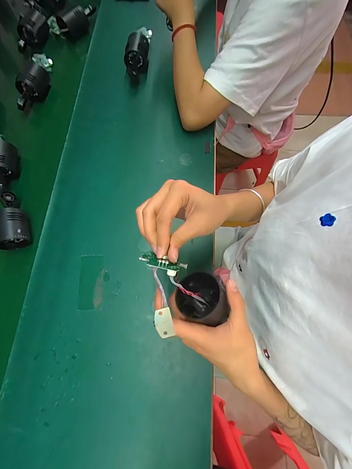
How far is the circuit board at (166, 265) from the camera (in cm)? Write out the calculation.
Endpoints: (142, 254), (185, 269)
Physical span ~ 4.9 cm
Apparent span = sqrt((185 - 142)**2 + (269 - 254)**2) = 46 px
Focal length ~ 220 px
Distance from the camera = focal length * physical span / apparent span = 220 * 4.9 / 46 = 23.4 cm
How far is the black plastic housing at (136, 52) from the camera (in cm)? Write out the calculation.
Endpoints: (137, 30), (135, 79)
Physical span ~ 12.4 cm
Apparent span = sqrt((137 - 135)**2 + (79 - 30)**2) = 49 px
Distance from the camera = focal length * physical span / apparent span = 220 * 12.4 / 49 = 55.7 cm
